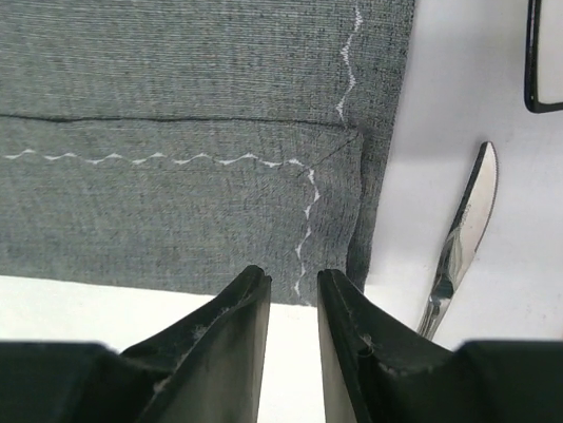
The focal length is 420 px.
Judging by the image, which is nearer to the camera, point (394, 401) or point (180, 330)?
point (394, 401)

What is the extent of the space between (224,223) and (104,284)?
0.088m

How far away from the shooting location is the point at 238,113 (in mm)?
179

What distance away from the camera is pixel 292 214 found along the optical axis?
0.204 m

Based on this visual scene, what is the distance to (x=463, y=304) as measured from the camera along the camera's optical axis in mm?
222

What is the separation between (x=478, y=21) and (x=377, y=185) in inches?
2.94

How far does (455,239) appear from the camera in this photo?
7.79 inches

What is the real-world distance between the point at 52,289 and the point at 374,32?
24.7cm

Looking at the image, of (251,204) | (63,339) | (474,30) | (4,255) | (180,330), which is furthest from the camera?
(63,339)

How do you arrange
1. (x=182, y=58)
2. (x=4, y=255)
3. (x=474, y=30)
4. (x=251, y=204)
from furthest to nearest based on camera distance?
(x=4, y=255) → (x=251, y=204) → (x=182, y=58) → (x=474, y=30)

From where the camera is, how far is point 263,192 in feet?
0.652

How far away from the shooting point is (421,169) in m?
0.180

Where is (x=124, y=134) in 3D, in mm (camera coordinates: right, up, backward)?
(-71, 35, -190)

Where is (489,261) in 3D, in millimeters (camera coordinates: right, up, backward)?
(105, -25, -203)

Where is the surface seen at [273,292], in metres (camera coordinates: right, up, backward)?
(-0.004, -0.047, -0.238)

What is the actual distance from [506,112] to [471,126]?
0.54 inches

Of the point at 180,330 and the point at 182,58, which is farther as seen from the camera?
the point at 182,58

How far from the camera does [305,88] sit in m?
0.167

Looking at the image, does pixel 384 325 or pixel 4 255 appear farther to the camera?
pixel 4 255

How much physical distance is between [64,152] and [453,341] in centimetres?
23.5

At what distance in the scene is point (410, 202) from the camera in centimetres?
19.0

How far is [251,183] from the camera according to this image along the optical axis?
19.6 centimetres

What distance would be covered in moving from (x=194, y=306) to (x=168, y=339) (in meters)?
0.184
